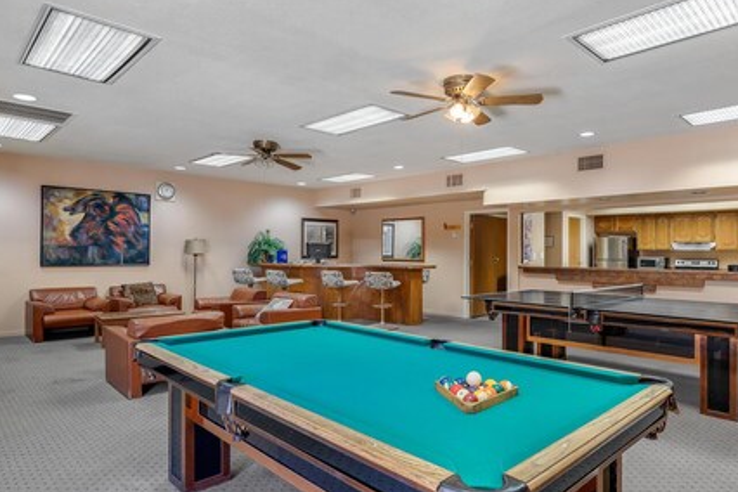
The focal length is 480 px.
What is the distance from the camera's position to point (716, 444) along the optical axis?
301cm

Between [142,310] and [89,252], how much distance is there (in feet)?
7.82

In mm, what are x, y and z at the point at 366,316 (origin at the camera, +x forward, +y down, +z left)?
(8699, 1293, 10)

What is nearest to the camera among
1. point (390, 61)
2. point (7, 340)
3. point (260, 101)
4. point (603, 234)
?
point (390, 61)

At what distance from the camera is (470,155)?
705cm

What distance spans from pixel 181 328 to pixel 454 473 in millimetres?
3450

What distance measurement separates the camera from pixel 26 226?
25.6 ft

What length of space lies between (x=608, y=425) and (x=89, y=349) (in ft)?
22.2

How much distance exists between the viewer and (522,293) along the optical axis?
5.74m

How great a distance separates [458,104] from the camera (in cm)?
389

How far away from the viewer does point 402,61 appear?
11.9 ft

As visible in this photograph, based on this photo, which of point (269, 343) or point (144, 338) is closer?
point (269, 343)

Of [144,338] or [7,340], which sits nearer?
[144,338]

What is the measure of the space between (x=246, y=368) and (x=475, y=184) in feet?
20.7

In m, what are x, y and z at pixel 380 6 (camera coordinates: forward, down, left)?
(2.83, -1.39, -0.08)

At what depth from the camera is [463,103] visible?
12.7ft

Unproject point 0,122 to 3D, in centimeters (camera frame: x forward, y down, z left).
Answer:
(579, -138, 412)

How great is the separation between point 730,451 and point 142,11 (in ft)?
15.1

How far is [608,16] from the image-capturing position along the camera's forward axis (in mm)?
2832

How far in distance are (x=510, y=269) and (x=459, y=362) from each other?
5978mm

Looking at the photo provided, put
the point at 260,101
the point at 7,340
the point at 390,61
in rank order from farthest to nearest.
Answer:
1. the point at 7,340
2. the point at 260,101
3. the point at 390,61

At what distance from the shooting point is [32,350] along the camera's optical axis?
645 cm

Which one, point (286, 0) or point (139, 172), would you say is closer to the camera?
point (286, 0)
